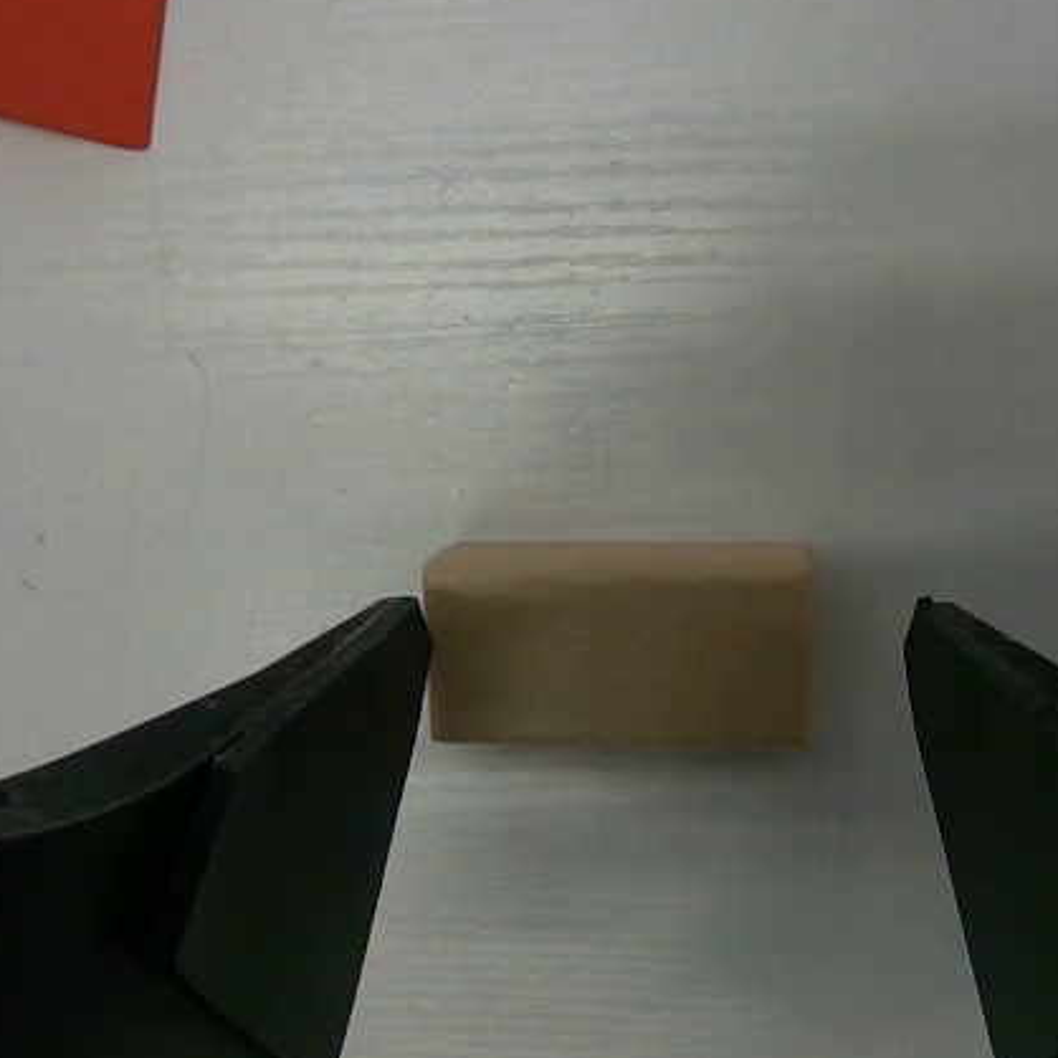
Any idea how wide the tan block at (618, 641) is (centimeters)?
3.1cm
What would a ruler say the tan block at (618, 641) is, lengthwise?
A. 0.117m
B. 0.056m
B
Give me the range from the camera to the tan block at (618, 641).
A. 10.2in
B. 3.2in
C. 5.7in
C
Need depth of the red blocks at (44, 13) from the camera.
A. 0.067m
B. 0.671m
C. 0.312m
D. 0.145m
D
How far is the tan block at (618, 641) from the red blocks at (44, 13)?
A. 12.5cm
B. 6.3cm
A
